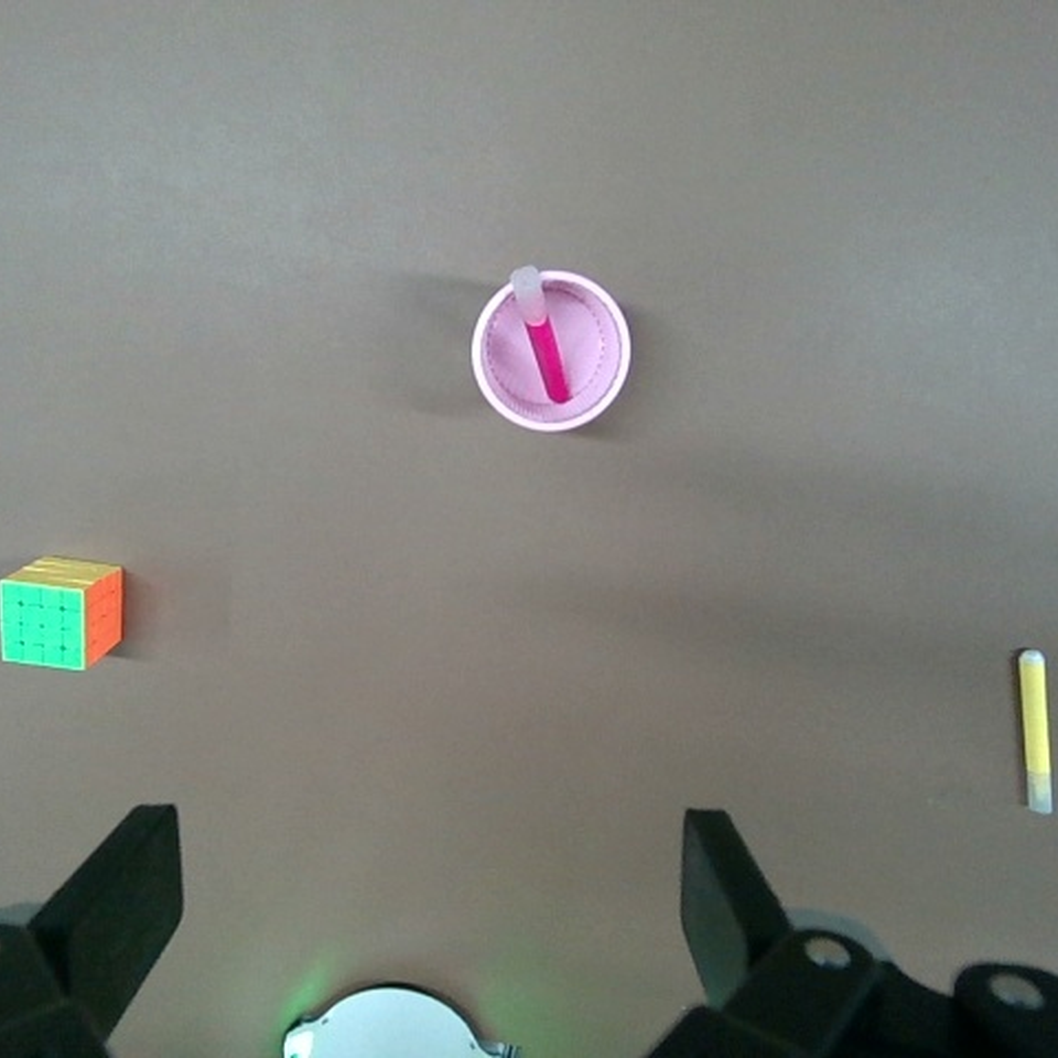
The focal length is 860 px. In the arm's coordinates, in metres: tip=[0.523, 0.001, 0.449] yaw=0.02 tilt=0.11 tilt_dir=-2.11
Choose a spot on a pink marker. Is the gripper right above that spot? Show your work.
Pink marker: pixel (525, 281)
Where the gripper would land: (507, 512)
Offset right in the picture ≈ 0.016 m
Offset up in the picture ≈ 0.145 m
Picture right, in the arm's axes = (cos(yaw), sin(yaw)) = (cos(0.02), sin(0.02)) = (1.000, 0.020)
Picture up, in the arm's axes = (-sin(yaw), cos(yaw)) = (-0.020, 1.000)
Move = offset right × picture right + offset up × picture up = 0.016 × (1.000, 0.020) + 0.145 × (-0.020, 1.000) = (0.013, 0.145) m
Goal = tip + move = (0.523, 0.001) + (0.013, 0.145) = (0.536, 0.146) m
Length of the move = √(0.013² + 0.145²) = 0.146 m
Lined up (within 0.02 m)? 0.146 ≥ 0.02, so no
